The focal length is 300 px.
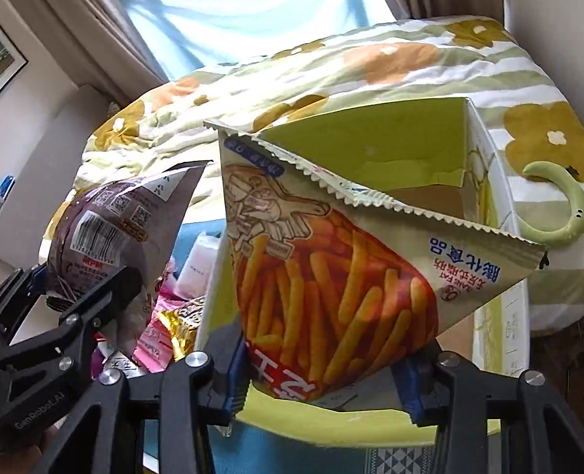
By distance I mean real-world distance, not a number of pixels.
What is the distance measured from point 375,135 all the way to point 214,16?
4.506 ft

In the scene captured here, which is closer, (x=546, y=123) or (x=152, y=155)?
(x=546, y=123)

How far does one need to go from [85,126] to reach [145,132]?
498 mm

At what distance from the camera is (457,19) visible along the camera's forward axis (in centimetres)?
77.8

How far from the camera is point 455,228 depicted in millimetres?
76

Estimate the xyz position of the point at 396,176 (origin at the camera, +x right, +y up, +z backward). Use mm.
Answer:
(127, 74, -347)

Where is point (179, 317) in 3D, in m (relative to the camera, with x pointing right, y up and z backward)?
(-0.139, -0.098, -0.343)

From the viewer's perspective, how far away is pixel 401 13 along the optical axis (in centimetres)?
96.0

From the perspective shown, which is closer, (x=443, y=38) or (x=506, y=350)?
(x=506, y=350)

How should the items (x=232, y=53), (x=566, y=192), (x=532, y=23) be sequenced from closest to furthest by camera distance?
(x=566, y=192) < (x=532, y=23) < (x=232, y=53)

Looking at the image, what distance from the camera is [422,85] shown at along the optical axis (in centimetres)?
68.1

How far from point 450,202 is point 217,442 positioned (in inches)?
16.60

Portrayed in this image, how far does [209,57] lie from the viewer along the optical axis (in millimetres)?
1360

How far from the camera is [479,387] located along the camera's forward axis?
0.200ft

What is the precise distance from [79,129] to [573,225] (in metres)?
1.904

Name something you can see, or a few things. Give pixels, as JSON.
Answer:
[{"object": "purple bag", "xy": [118, 234]}]

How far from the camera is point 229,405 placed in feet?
0.233

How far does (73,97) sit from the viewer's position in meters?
1.188
